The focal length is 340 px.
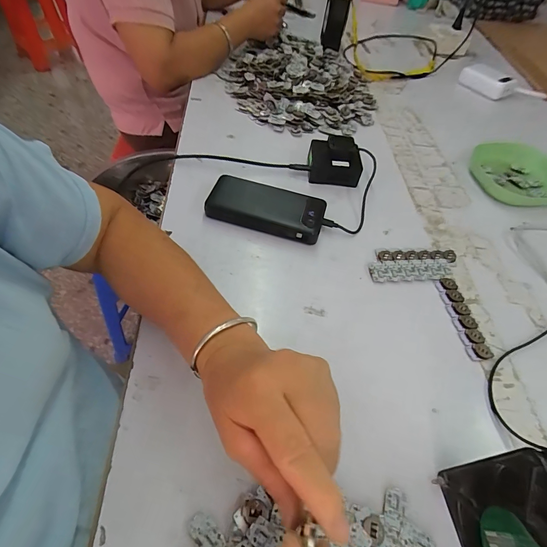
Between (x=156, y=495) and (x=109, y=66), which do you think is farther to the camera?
(x=109, y=66)

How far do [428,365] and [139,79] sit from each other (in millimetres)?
795

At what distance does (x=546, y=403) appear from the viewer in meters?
0.359

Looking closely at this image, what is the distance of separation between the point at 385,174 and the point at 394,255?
18.5cm

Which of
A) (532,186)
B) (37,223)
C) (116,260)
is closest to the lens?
(37,223)

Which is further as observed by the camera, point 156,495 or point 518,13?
point 518,13

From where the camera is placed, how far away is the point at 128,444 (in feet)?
0.959

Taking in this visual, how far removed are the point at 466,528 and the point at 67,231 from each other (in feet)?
1.307

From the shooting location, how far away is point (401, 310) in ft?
1.339

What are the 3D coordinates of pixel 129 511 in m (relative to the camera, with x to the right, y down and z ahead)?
(-0.115, 0.190, 0.265)

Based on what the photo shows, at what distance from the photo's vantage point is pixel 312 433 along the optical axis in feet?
0.560

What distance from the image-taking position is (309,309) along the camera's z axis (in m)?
0.397

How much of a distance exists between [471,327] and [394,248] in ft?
0.437

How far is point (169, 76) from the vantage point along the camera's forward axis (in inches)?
26.04

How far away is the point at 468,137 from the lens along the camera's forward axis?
77.9 centimetres

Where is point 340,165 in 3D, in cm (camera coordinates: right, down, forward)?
(10.0, -16.2, 52.2)

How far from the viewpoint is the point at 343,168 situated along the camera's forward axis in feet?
1.713

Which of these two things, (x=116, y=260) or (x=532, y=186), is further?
(x=532, y=186)

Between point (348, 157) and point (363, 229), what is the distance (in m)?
0.116

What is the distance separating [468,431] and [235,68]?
752 millimetres

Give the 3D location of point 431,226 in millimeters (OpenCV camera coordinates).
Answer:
(229, -67, 508)

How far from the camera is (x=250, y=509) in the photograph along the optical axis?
0.266 meters

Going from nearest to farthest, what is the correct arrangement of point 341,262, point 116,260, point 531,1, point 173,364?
point 116,260
point 173,364
point 341,262
point 531,1
